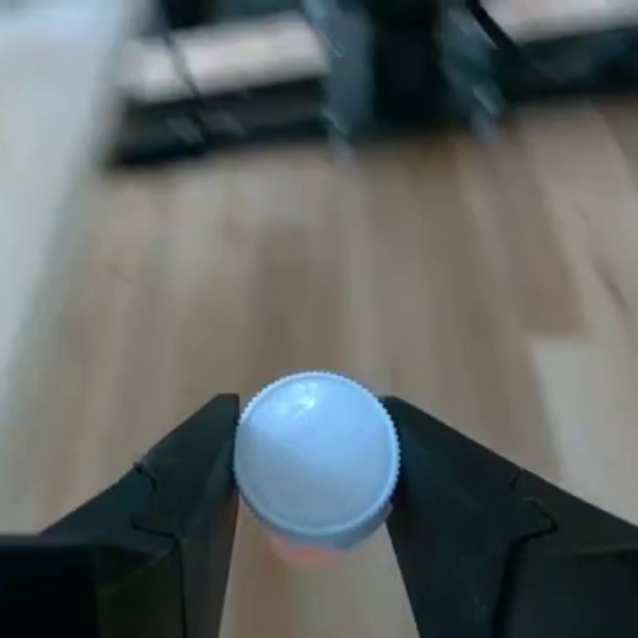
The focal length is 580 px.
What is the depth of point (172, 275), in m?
0.400
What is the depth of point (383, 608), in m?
0.259
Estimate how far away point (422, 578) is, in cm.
8.3
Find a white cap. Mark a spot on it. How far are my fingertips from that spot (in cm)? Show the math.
Where the fingertips would meet: pixel (317, 424), depth ≈ 11.0 cm
White cap: pixel (318, 458), depth ≈ 8.9 cm
Ahead = object depth - fingertip depth = 8.9 - 11.0 = -2.1 cm
Right of the fingertips ≈ -0.2 cm
Down from the fingertips ≈ 0.2 cm
Total distance = √(ahead² + right² + down²) = √((-2.1)² + (-0.2)² + 0.2²) = 2.1 cm
